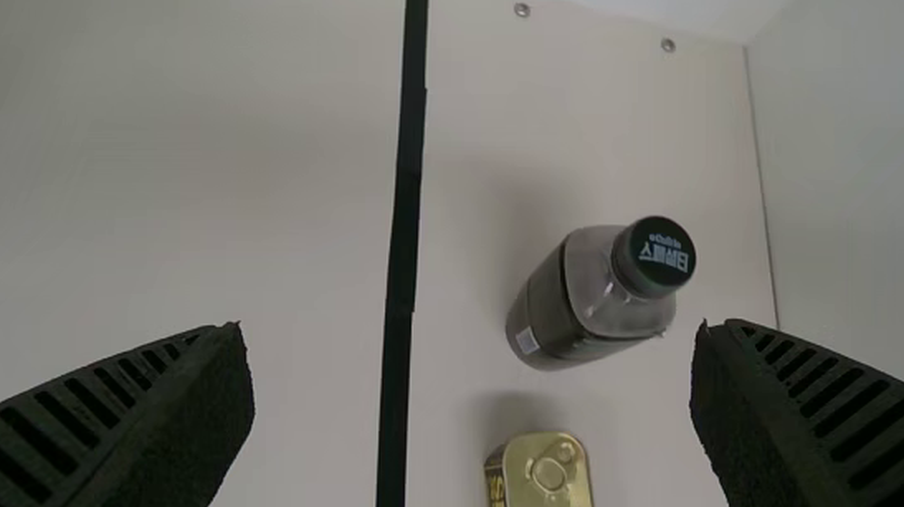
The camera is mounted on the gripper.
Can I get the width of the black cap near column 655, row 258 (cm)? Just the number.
4.2

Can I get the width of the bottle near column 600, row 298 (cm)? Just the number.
7.0

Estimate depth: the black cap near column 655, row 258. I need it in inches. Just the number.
12.5

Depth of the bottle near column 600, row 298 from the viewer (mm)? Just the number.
340

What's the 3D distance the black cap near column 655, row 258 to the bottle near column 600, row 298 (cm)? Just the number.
3.8

